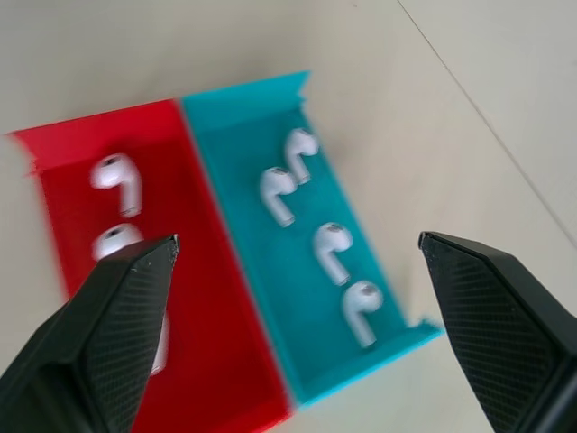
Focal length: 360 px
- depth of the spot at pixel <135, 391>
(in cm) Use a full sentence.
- The camera sees the spot at pixel <135, 391> at a depth of 7.4 cm.
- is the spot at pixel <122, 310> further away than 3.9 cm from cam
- yes
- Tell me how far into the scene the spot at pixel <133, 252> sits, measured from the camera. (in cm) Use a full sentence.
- The estimated depth of the spot at pixel <133, 252> from the camera is 7.9 cm.
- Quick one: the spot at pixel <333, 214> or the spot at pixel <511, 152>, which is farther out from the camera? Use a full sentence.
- For the spot at pixel <511, 152> versus the spot at pixel <333, 214>, the deeper object is the spot at pixel <511, 152>.
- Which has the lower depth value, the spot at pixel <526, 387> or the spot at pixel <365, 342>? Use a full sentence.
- Checking the spot at pixel <526, 387> against the spot at pixel <365, 342>, the one with less depth is the spot at pixel <526, 387>.
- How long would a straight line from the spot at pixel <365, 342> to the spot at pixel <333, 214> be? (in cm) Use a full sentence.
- The actual distance between the spot at pixel <365, 342> and the spot at pixel <333, 214> is close to 8.3 cm.
